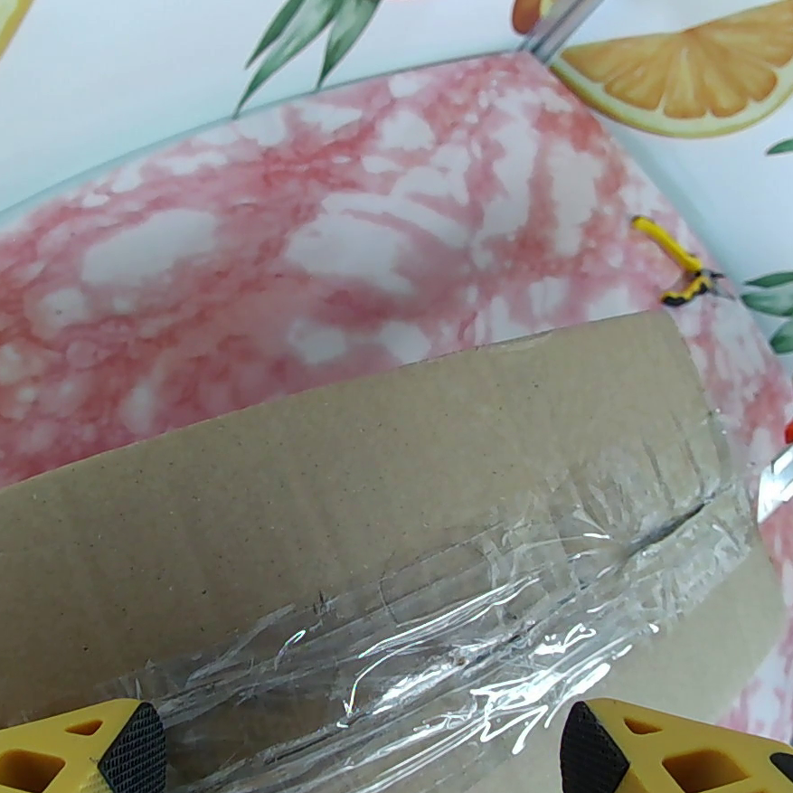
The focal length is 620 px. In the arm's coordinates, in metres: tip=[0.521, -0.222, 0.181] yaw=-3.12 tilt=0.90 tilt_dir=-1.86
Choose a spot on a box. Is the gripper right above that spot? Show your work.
Box: pixel (558, 472)
Going straight down, the gripper lands at: (290, 707)
Gap right in the picture ≈ 0.068 m
Gap up in the picture ≈ 0.054 m
Picture right, in the arm's axes = (cos(yaw), sin(yaw)) = (cos(-3.12), sin(-3.12)) = (-1.000, -0.022)
Picture up, in the arm's axes = (-sin(yaw), cos(yaw)) = (0.022, -1.000)
Move = gap right × picture right + gap up × picture up = 0.068 × (-1.000, -0.022) + 0.054 × (0.022, -1.000) = (-0.067, -0.055) m
Goal = tip + move = (0.521, -0.222) + (-0.067, -0.055) = (0.454, -0.277) m
Distance to move = √((-0.067)² + (-0.055)²) = 0.087 m
Lined up (within 0.02 m)? 0.087 ≥ 0.02, so no
